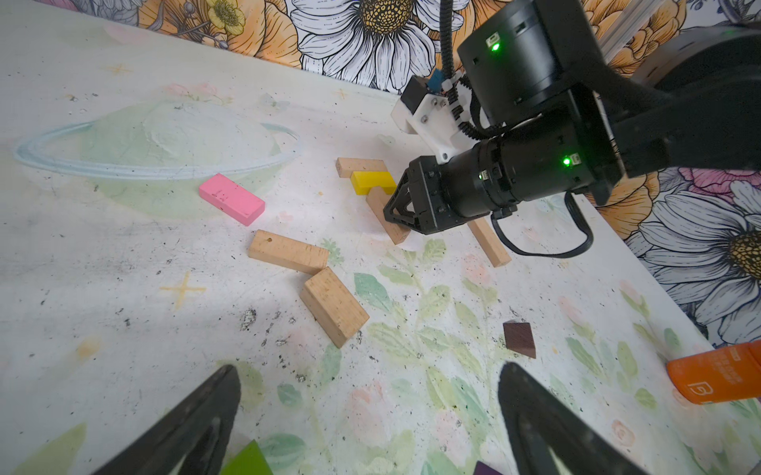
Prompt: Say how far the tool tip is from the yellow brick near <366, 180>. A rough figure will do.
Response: About 12 in.

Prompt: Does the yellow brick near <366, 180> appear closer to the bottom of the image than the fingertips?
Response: No.

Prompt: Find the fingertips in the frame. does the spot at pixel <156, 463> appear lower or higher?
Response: Lower.

